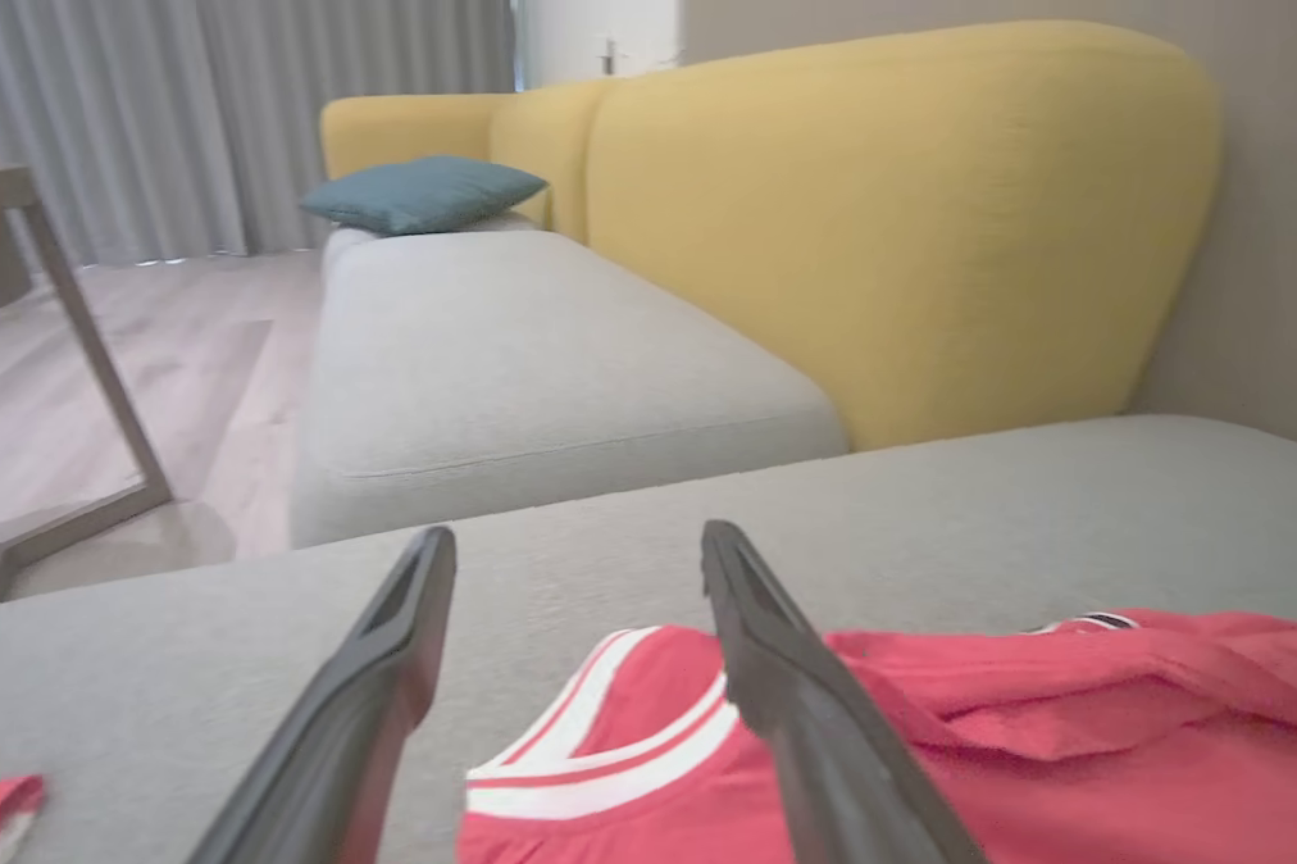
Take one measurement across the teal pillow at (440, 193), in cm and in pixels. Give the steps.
Physical size: about 64.9 cm
Endpoints: (304, 208), (545, 182)
Size in pixels = sqrt((545 - 304)^2 + (208 - 182)^2) = 242 px
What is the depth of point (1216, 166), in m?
0.565
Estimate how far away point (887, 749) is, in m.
0.064
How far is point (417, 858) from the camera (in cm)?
21.0
